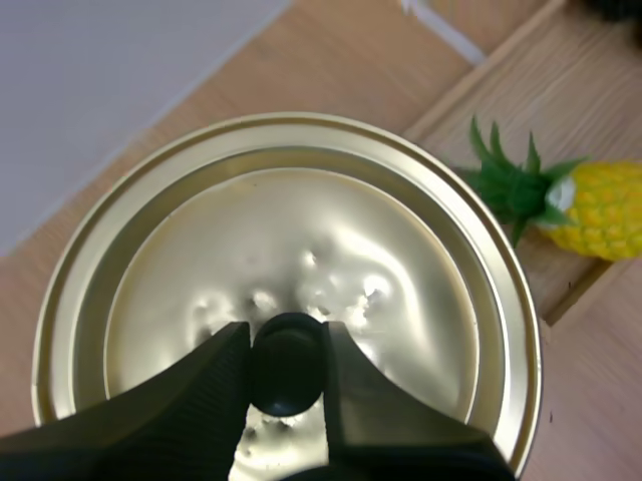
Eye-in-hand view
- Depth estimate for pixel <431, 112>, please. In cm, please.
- Around 30.8 centimetres
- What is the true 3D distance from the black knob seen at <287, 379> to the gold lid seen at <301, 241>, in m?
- Around 0.055 metres
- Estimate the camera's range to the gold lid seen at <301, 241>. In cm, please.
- Around 15.0 centimetres
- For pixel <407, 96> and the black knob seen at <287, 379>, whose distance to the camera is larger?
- Pixel <407, 96>
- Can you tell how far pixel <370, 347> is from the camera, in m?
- Around 0.146 metres
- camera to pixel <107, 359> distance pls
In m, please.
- Around 0.147 metres
